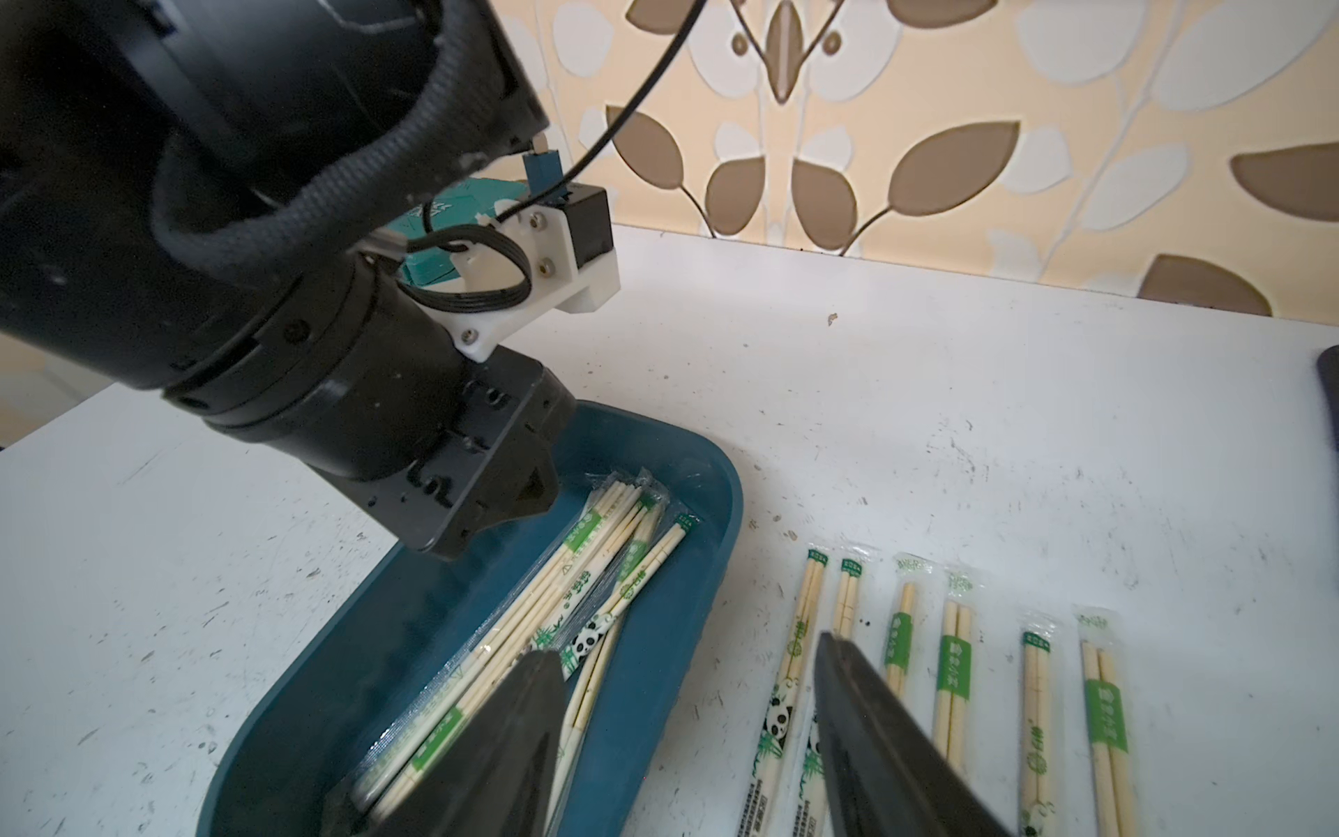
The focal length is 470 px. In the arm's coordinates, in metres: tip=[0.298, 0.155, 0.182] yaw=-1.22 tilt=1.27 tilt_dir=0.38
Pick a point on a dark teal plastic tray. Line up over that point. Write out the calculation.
Dark teal plastic tray: at (420, 602)
Going straight down, the gripper lands at: (720, 817)
Error right in the picture ≈ -0.165 m
Error up in the picture ≈ 0.086 m
Picture right, in the arm's axes = (cos(yaw), sin(yaw)) = (cos(-1.22), sin(-1.22)) = (0.344, -0.939)
Picture up, in the arm's axes = (-sin(yaw), cos(yaw)) = (0.939, 0.344)
Move = error right × picture right + error up × picture up = -0.165 × (0.344, -0.939) + 0.086 × (0.939, 0.344) = (0.024, 0.185) m
New position = tip + move = (0.298, 0.155) + (0.024, 0.185) = (0.322, 0.340) m
Distance to move = √(0.024² + 0.185²) = 0.187 m
Lined up before moving (within 0.02 m)? 0.187 ≥ 0.02, so no
